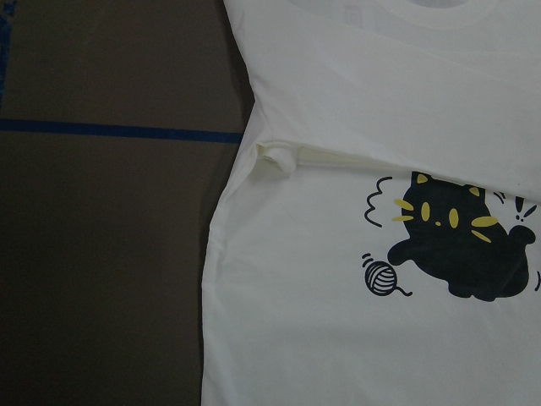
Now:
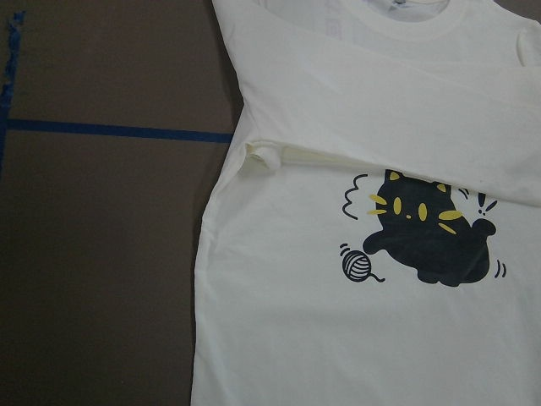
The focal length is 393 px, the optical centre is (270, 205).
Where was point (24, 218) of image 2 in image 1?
[15, 228]
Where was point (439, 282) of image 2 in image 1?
[472, 297]
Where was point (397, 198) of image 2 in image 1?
[425, 203]
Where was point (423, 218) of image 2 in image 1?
[454, 225]
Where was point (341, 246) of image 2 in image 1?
[364, 256]
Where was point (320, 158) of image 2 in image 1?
[340, 159]
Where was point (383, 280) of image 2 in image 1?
[410, 294]
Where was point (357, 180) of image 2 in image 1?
[381, 183]
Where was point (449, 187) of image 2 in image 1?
[483, 190]
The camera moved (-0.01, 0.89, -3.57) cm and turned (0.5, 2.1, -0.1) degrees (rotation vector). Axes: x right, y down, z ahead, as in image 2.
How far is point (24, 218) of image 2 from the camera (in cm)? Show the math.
In image 1: (15, 228)
Lens distortion: small
Corrected for the turn = (15, 228) rotated by (-0.5, -2.1, 0.1) degrees = (-6, 232)
Disparity in x = -6 - 24 = -30 px
Pixels from centre = -6 - 270 = -276 px
Depth = (focal length * move right - pixels from centre * move ahead) / disparity = (393 * (-0.01) - (-276) * (-3.57)) / (-30) = (-3.93 - 985.32) / (-30) = -989.25 / (-30) = 33.0 cm
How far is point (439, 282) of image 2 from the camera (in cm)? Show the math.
In image 1: (472, 297)
Lens distortion: small
Corrected for the turn = (472, 297) rotated by (-0.5, -2.1, 0.1) degrees = (454, 299)
Disparity in y = 299 - 282 = 17 px
Pixels from centre = 299 - 205 = 94 px
Depth = (focal length * move down - pixels from centre * move ahead) / disparity = (393 * 0.89 - 94 * (-3.57)) / 17 = (349.77 - (-335.58)) / 17 = 685.35 / 17 = 40.3 cm
